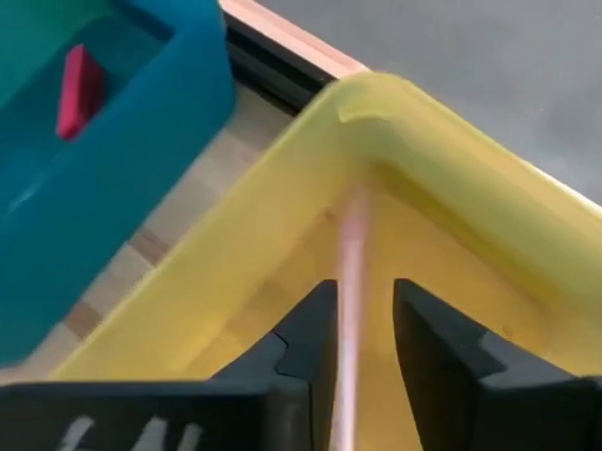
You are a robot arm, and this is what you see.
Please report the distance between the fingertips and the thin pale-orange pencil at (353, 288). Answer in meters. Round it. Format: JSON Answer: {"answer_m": 0.07}
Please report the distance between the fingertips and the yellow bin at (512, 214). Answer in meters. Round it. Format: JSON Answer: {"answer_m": 0.06}
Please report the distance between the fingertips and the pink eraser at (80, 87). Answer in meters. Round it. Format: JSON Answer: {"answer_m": 0.18}
